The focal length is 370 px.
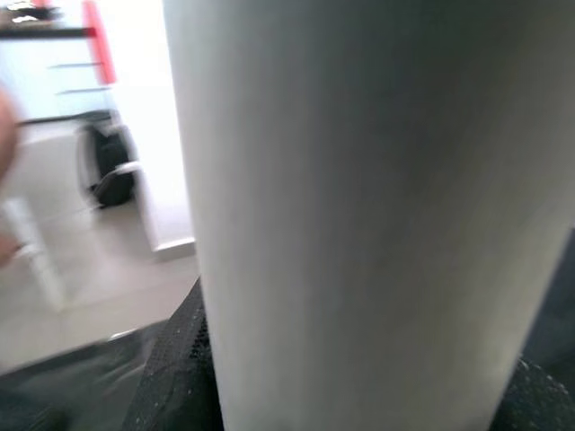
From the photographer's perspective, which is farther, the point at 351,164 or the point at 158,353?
the point at 158,353

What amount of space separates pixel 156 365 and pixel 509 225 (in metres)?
0.060

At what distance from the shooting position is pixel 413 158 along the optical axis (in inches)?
1.68

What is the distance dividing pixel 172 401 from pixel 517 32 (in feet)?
0.228

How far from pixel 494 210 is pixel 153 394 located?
59mm

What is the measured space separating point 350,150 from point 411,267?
0.058 feet

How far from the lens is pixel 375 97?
1.59 inches

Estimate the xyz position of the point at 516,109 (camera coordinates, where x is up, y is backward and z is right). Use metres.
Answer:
(0.012, -0.041, 0.026)

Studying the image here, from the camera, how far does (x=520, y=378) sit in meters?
0.064

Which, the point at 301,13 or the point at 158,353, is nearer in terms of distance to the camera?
the point at 301,13

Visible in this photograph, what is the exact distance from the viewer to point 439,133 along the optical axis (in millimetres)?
41

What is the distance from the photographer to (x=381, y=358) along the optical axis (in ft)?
0.176

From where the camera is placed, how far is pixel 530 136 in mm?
42

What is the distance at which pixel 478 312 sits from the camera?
0.052 meters

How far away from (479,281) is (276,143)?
0.033 meters

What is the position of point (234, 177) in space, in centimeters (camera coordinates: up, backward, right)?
(0.5, -4.8, -0.7)

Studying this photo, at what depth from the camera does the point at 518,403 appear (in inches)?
2.46

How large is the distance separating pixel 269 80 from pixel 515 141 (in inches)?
1.17

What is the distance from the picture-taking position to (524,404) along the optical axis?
0.062 meters

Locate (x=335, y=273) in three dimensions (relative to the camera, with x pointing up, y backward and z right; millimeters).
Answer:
(-8, -49, 7)
